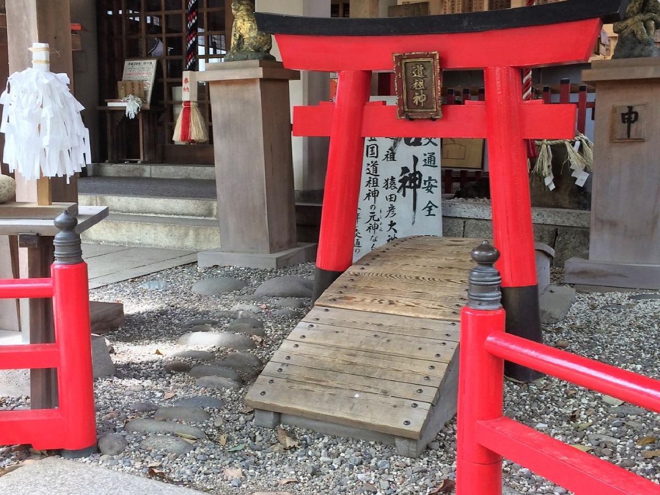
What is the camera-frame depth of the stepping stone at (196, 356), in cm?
384.6
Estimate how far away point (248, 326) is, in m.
4.316
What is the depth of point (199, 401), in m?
3.195
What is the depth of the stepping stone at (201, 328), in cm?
435.2
